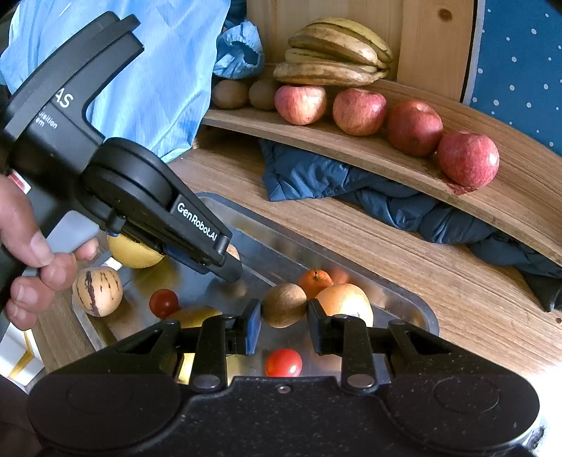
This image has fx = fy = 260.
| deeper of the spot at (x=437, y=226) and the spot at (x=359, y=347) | The spot at (x=437, y=226) |
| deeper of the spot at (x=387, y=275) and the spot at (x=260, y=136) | The spot at (x=260, y=136) |
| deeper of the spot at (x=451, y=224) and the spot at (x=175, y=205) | The spot at (x=451, y=224) |
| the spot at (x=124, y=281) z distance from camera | 22.3 cm |
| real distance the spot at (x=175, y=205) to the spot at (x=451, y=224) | 25.6 cm |
